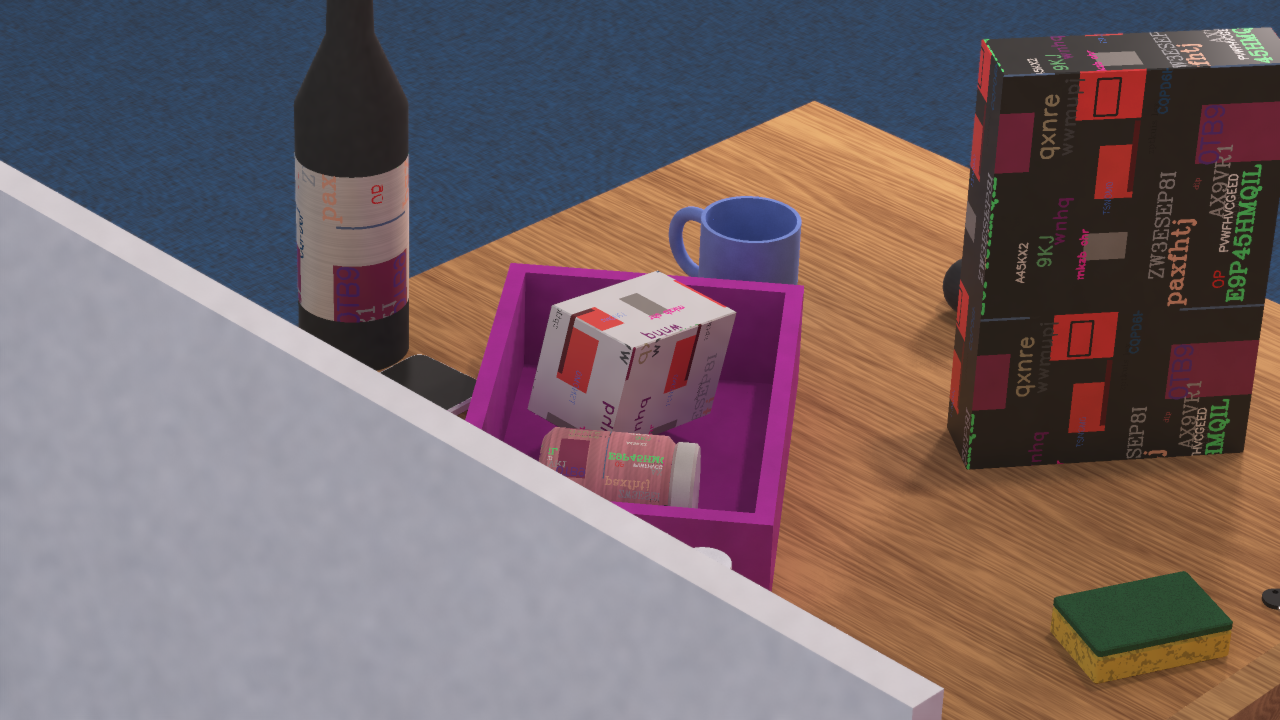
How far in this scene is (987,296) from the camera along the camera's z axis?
215.8 cm

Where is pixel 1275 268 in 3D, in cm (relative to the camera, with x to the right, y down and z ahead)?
(79.8, -11.5, 423.8)

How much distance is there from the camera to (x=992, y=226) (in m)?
2.133

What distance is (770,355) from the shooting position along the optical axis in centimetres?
229.6

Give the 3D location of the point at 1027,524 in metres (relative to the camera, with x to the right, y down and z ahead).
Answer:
(0.249, 0.106, 2.169)

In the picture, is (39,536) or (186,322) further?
(39,536)

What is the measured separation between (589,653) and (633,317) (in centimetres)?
63.3

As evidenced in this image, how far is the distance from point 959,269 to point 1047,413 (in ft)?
0.663

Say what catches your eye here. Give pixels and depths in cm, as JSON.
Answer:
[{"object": "box", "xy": [632, 357], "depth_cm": 211.1}]

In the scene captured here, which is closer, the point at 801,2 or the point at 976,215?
the point at 976,215

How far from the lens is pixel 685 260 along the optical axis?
2.405 m

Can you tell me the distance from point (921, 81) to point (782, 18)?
0.271m

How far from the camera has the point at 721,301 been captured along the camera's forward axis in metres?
2.279

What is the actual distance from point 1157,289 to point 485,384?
43.7 cm

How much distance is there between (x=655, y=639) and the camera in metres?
1.498

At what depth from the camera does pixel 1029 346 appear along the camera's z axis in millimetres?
2183

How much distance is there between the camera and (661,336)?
2.132 m

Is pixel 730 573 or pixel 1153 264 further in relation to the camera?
pixel 1153 264
